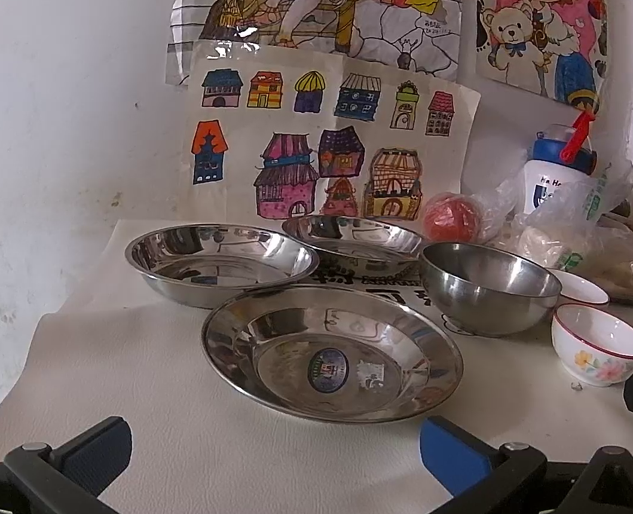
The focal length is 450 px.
### How far apart are the spot at (586, 427) and the spot at (595, 366) in real space, point to point (inches)? Format: JSON
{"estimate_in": 2.0}

### Is it the spot at (394, 100) or the spot at (595, 366) that's farther from the camera? Format: JSON
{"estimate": "spot at (394, 100)"}

### Next, the distance between the spot at (513, 460) and the spot at (394, 100). (Unit: inches) Format: JSON
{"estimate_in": 20.7}

### please estimate depth for the spot at (13, 369)
(Unit: inches) Format: JSON
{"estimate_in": 22.3}

### What depth does the camera see the spot at (45, 422) at (inches)? Format: JSON
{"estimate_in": 7.3}

### What's the straight distance from the spot at (200, 317) over to the spot at (45, 422) (inches)? Format: JSON
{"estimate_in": 5.6}

### depth of the spot at (513, 460)
(Unit: inches) Format: JSON
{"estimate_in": 3.4}

### Which is nearer in depth, the spot at (200, 317) or the spot at (586, 427)? Format: JSON
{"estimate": "spot at (586, 427)"}

